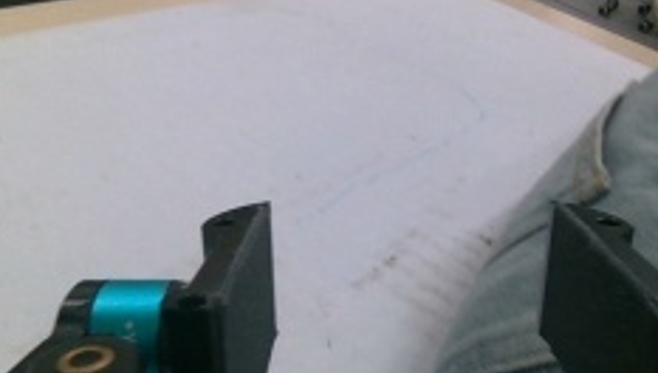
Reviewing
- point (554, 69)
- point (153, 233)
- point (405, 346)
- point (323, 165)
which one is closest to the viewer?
point (405, 346)

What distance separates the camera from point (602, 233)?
0.306 ft

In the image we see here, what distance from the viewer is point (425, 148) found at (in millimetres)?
316

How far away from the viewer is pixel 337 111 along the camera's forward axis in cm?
33.3

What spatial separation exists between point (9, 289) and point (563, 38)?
446 millimetres

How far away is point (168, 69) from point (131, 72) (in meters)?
0.020

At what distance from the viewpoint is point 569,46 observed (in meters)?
0.485

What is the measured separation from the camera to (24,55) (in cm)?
32.7

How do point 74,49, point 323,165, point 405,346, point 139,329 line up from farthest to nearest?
point 74,49
point 323,165
point 405,346
point 139,329

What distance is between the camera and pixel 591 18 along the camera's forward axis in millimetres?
2804

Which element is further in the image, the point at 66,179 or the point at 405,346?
the point at 66,179

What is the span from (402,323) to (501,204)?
0.325 feet

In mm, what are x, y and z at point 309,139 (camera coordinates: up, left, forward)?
(22, 9, 303)

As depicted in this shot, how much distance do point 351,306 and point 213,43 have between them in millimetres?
217

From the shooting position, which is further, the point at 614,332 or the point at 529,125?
the point at 529,125

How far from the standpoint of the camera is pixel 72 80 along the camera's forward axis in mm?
312

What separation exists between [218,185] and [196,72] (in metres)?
0.104

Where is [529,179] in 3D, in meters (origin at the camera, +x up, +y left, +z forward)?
(0.003, -0.102, 0.308)

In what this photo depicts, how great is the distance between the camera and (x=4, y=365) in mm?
175

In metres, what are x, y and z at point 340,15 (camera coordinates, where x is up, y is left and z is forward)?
(0.120, -0.009, 0.449)

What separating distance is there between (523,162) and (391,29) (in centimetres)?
16.9

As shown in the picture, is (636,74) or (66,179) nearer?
(66,179)

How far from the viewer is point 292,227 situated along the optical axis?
0.247m
